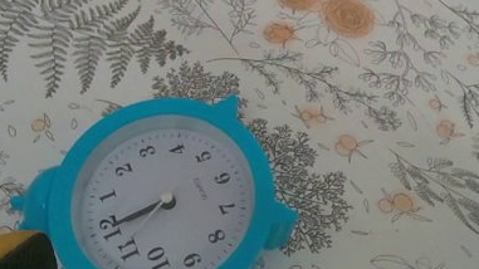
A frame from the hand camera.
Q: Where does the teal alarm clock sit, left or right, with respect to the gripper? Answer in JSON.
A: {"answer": "left"}
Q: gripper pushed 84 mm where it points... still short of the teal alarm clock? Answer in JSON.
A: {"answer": true}
